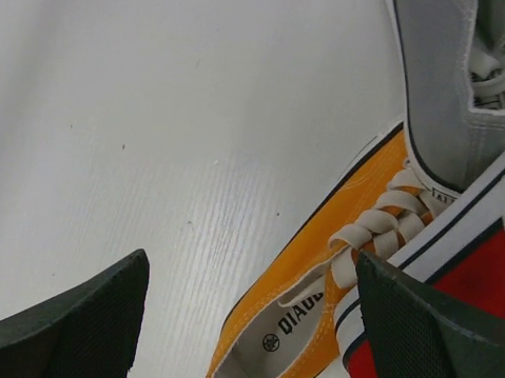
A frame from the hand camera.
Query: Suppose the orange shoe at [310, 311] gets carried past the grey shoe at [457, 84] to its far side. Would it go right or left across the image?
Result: right
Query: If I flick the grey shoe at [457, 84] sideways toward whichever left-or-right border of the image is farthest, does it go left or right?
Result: left
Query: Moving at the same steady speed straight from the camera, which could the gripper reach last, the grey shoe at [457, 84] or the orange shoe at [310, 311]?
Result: the orange shoe
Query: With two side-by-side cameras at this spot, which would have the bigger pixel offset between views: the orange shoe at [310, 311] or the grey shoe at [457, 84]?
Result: the grey shoe
